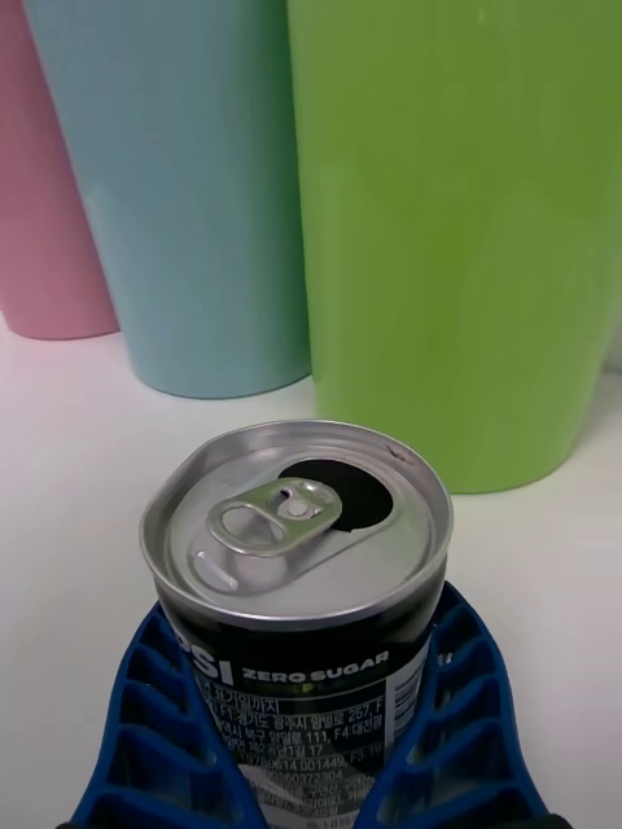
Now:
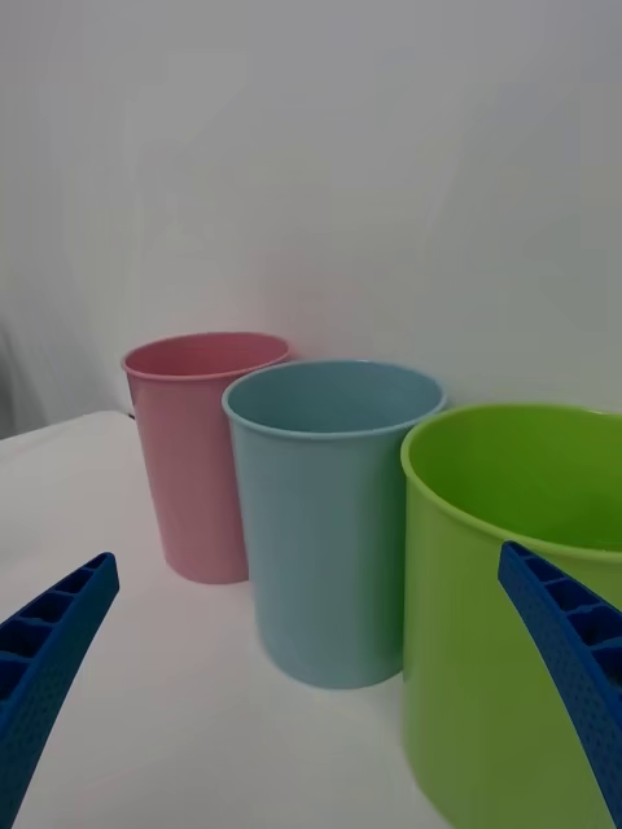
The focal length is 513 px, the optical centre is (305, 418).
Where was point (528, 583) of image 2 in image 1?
on the gripper
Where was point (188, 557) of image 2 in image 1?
[33, 311]
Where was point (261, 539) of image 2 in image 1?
[101, 189]
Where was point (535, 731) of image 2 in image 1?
[488, 284]
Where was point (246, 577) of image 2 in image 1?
[115, 329]
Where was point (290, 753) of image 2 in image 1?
[183, 461]
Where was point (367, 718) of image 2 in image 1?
[275, 418]
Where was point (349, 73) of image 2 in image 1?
out of view
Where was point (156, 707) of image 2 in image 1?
[0, 452]
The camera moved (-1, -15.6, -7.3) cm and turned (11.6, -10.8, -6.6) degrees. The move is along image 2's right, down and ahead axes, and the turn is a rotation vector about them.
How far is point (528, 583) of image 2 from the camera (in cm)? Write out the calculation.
Match in image 1: it moves with the camera, so can't triangulate
Depth ≈ 12.1 cm
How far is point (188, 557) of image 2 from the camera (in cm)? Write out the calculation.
Match in image 1: (33, 311)
Lens distortion: small
Corrected for the turn = (33, 311) rotated by (-11.6, 10.8, 6.6) degrees = (159, 398)
Parallax in y = 398 - 557 = -159 px
Pixels from centre = 398 - 418 = -20 px
Depth = (focal length * move down - pixels from centre * move ahead) / parallax = (513 * (-15.6) - (-20) * (-7.3)) / (-159) = (-8002.8 - 146) / (-159) = -8148.8 / (-159) = 51.3 cm
